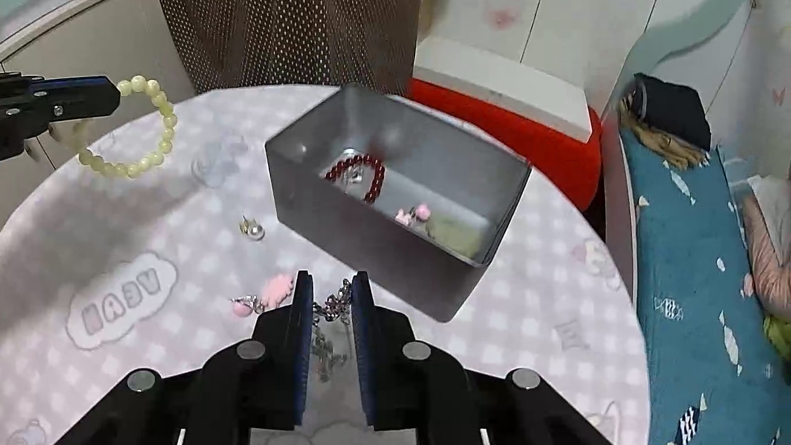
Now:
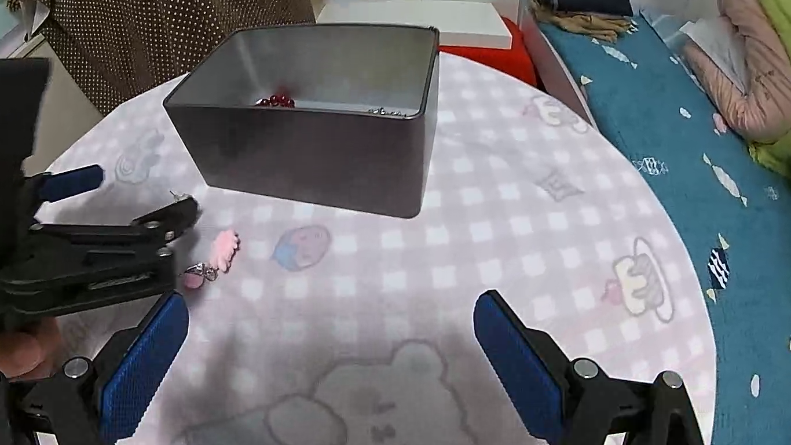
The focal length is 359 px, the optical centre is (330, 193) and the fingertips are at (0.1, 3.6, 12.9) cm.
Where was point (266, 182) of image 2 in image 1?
[333, 244]
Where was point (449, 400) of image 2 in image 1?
out of view
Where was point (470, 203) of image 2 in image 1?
[493, 327]
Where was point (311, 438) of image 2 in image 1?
out of view
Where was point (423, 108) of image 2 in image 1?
[488, 250]
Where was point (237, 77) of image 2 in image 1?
[336, 115]
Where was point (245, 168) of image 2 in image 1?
[318, 225]
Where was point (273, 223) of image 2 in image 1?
[327, 283]
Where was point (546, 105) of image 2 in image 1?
[594, 252]
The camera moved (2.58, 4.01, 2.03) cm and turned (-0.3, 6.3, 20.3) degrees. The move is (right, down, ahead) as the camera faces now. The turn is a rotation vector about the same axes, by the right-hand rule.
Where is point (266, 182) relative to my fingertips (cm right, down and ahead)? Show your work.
In image 1: (333, 244)
Lens distortion: small
Corrected for the turn = (333, 244) rotated by (0.3, -6.3, -20.3) degrees = (312, 245)
Shift in y = 245 - 182 = 63 px
Pixels from centre = 245 - 193 = 52 px
Depth = (focal length * move down - pixels from centre * move ahead) / shift = (359 * 4.01 - 52 * 2.03) / 63 = (1439.59 - 105.56) / 63 = 1334.03 / 63 = 21.2 cm
Right of the camera = (x - centre x) * depth / focal length = (266 - 330) * 21.2 / 359 = -3.8 cm
Down from the camera = (y - centre y) * depth / focal length = (182 - 193) * 21.2 / 359 = -0.6 cm
Offset = (right, down, depth) - fingertips = (-3.8, -0.6, 21.2) - (0.1, 3.6, 12.9) = (-3.9, -4.2, 8.3) cm
Would the fingertips close on that exact spot? no
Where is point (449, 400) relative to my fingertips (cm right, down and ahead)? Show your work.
In image 1: out of view, so can't triangulate
Depth by eye: about 12.6 cm
Right of the camera: about 5.0 cm
Down from the camera: about 8.6 cm
Offset = (right, down, depth) - fingertips = (5.0, 8.6, 12.6) - (0.1, 3.6, 12.9) = (4.9, 5.0, -0.3) cm
Would the fingertips close on that exact spot? no
